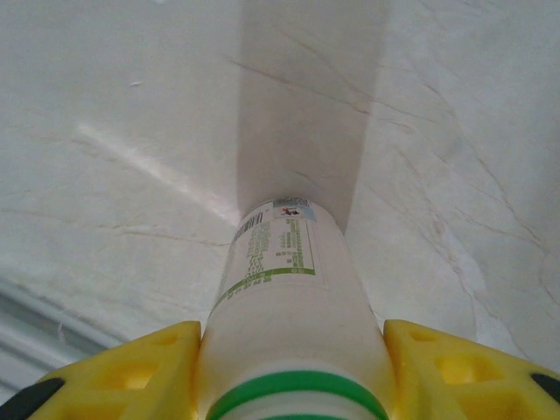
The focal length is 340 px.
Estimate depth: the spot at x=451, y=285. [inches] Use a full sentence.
The spot at x=451, y=285 is at a depth of 6.3 in.
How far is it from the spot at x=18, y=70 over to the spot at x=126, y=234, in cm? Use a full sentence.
The distance separating the spot at x=18, y=70 and the spot at x=126, y=234 is roughly 8.1 cm.
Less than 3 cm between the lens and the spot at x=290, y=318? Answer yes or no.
No.
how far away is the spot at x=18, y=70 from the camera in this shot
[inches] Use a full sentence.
The distance between the lens and the spot at x=18, y=70 is 5.5 in.
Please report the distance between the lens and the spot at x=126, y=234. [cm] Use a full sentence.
The z-distance from the camera to the spot at x=126, y=234 is 16.4 cm.
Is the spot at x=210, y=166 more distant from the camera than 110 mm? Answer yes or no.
Yes.
